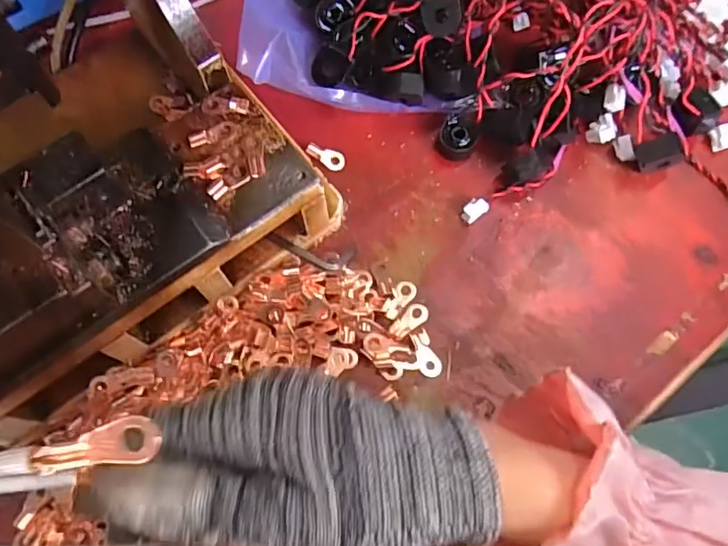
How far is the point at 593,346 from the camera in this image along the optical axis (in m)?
0.313

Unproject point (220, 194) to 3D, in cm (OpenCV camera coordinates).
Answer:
(-7.3, -4.0, 27.7)

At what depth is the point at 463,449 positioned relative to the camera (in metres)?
0.188

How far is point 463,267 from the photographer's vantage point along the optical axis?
331 mm

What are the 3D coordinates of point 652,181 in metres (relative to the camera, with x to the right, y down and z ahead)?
(0.177, -0.056, 0.350)

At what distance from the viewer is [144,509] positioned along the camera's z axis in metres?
0.160

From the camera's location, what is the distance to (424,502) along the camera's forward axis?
0.176 metres

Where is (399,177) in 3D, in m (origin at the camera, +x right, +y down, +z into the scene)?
(0.023, -0.061, 0.352)

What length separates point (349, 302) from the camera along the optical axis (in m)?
0.321

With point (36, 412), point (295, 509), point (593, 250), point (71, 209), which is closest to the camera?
point (295, 509)

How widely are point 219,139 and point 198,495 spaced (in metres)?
0.189

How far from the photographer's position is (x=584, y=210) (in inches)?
13.57

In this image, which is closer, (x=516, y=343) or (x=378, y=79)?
(x=516, y=343)

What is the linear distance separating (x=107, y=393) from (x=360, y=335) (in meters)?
0.143

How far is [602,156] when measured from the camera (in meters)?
0.354

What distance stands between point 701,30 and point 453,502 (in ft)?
1.064

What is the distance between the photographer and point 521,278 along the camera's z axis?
33.0 cm

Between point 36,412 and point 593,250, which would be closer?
point 36,412

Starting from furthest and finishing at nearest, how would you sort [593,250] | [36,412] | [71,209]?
[593,250], [36,412], [71,209]

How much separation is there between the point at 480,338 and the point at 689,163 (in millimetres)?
172

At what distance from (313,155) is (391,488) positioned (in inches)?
9.22

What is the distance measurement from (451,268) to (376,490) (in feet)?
0.594
